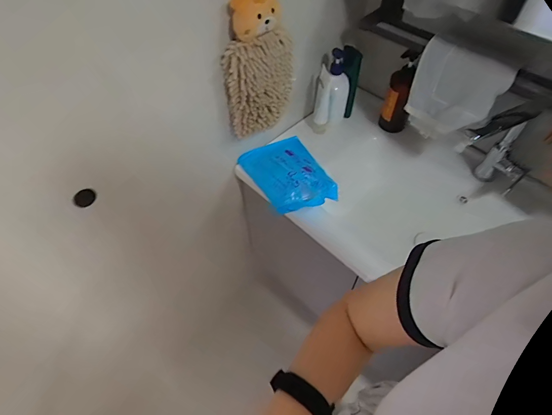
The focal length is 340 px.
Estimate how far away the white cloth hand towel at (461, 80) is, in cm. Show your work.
Opposite edges: (465, 48), (428, 137)
True span ≈ 21.2 cm
Span in the image = √((465 - 428)² + (137 - 48)²) = 96 px
Distance = focal length × true span / span in the image = 340 × 21.2 / 96 = 75.1 cm
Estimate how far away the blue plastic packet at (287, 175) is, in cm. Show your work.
Opposite edges: (237, 160), (337, 200)
True span ≈ 26.0 cm
Span in the image = √((337 - 237)² + (200 - 160)²) = 108 px
Distance = focal length × true span / span in the image = 340 × 26.0 / 108 = 81.9 cm
